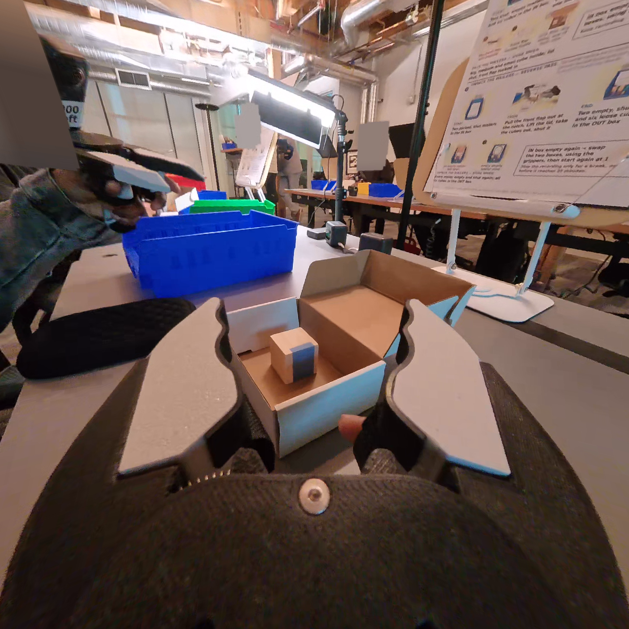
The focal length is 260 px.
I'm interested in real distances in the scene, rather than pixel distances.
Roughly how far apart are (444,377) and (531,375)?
302 mm

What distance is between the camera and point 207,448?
0.064 m

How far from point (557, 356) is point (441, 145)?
1.329ft

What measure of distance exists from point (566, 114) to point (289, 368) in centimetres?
48.5

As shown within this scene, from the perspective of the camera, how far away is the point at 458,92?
459 millimetres

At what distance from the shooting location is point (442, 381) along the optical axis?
79 millimetres

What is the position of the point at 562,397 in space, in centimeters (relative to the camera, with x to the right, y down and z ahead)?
(25.4, 8.5, 27.0)

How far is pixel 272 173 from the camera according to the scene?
3859 mm

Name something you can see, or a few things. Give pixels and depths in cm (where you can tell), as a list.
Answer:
- blue bin (211,255): 44.7 cm
- white stand (510,299): 46.8 cm
- green bin (231,206)
- open white mailer box (316,418): 20.5 cm

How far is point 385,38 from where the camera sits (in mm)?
3850

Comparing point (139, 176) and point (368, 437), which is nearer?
point (368, 437)

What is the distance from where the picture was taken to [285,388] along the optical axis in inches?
10.54

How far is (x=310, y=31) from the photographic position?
4.318 meters

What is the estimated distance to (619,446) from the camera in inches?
8.72

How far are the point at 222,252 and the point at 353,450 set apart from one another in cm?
37.9

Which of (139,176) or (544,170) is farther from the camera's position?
(544,170)

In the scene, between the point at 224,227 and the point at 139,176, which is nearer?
the point at 139,176

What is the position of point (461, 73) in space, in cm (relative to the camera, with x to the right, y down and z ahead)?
(25.4, -41.5, 45.5)
